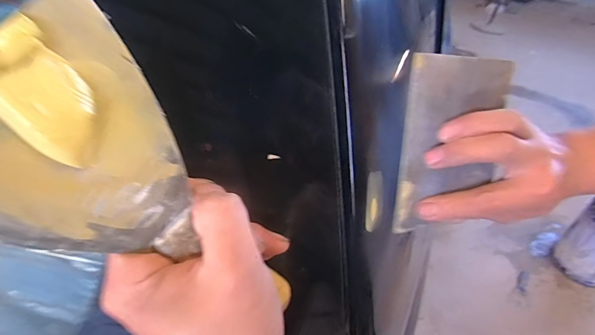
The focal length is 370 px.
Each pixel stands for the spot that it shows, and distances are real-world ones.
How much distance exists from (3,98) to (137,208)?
66 millimetres

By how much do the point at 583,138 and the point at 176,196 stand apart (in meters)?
0.34

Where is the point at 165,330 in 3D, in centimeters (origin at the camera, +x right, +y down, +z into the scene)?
(-6.0, 7.4, 16.6)

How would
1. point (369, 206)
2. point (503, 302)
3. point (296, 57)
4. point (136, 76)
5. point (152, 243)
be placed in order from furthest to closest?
point (503, 302) → point (296, 57) → point (369, 206) → point (152, 243) → point (136, 76)

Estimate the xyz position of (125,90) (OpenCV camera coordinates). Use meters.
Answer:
(-0.071, -0.032, 0.151)

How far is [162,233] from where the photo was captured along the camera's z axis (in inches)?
7.01

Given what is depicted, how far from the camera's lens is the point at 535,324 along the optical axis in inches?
59.62

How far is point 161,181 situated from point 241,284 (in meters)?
0.06

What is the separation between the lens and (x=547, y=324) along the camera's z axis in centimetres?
151.8

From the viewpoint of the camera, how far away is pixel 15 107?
0.417ft

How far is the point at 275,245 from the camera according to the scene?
208mm

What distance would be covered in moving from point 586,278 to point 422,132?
1974 millimetres

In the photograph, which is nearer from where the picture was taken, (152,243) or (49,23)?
(49,23)

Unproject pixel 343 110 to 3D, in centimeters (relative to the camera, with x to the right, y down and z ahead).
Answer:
(2.9, -3.6, 23.4)

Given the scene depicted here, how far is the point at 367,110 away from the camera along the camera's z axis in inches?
9.64

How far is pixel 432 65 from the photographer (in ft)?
0.82

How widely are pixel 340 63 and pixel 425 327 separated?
1.48 meters

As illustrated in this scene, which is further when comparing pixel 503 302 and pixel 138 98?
pixel 503 302

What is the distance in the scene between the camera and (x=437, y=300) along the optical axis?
1528mm

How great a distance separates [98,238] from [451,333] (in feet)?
5.17

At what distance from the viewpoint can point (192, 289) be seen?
0.542 ft

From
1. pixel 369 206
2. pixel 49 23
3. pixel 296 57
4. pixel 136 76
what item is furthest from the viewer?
pixel 296 57

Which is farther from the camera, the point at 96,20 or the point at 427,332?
the point at 427,332
